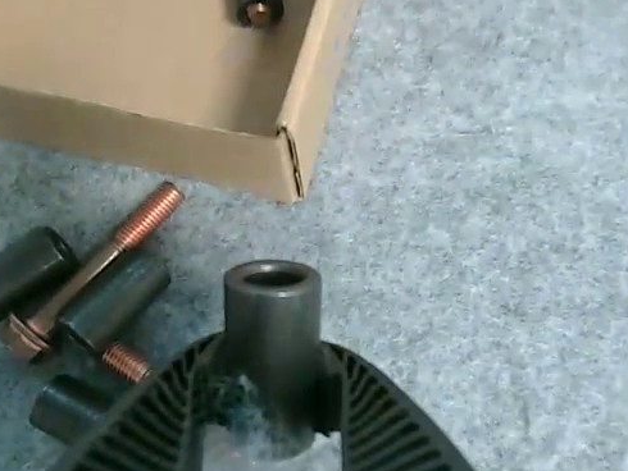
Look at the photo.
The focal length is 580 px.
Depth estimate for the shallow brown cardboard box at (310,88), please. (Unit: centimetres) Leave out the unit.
16.3
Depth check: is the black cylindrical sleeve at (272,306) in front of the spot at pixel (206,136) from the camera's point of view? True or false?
True
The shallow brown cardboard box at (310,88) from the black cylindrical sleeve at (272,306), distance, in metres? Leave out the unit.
0.077
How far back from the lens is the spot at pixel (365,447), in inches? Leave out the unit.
3.7
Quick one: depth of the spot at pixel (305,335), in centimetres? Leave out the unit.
11.4
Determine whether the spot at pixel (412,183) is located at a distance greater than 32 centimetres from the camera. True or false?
False
